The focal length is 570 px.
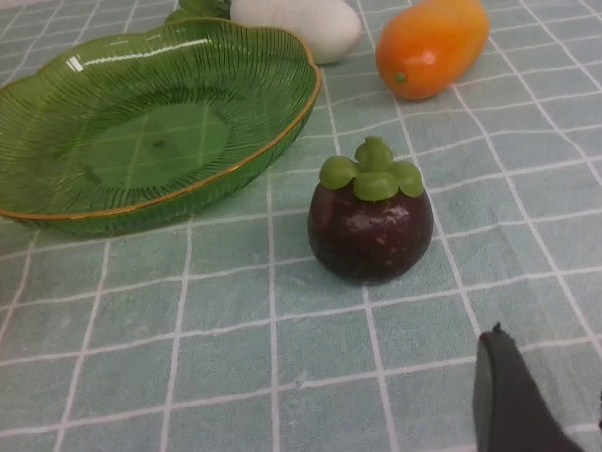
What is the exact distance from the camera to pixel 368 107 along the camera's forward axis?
1.381 feet

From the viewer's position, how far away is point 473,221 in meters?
0.314

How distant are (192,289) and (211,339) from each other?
0.038 metres

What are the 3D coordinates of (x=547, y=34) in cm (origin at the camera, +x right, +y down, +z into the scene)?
(20.3, -15.8, 46.2)

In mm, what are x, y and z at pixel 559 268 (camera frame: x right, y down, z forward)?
(130, 21, 279)

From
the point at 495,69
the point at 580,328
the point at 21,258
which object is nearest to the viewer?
the point at 580,328

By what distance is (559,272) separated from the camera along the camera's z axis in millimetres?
277

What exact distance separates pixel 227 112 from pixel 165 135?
0.050 meters

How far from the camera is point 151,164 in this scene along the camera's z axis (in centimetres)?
40.9

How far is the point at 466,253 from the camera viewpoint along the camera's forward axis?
0.297m

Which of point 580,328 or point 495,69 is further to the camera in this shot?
point 495,69

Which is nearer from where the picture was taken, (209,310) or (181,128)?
(209,310)

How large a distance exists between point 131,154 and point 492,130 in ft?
0.837

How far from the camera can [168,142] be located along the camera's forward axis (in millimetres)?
428

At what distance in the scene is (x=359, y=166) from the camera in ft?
0.889

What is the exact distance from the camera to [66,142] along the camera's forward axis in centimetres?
44.6

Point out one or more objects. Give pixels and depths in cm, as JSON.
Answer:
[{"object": "mangosteen", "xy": [370, 226], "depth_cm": 26.0}]
